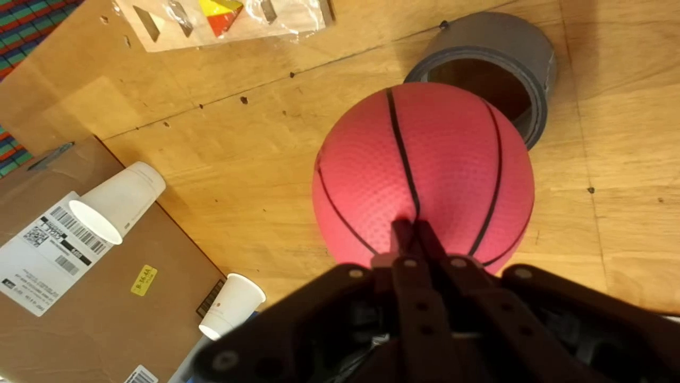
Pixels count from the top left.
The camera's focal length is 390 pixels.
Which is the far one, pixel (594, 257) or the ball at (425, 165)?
pixel (594, 257)

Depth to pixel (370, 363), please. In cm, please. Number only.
8.8

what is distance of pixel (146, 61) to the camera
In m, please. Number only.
0.432

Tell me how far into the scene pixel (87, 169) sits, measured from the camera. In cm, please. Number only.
60.1

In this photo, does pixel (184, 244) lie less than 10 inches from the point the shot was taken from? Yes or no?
no

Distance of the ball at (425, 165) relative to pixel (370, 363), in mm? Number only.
96

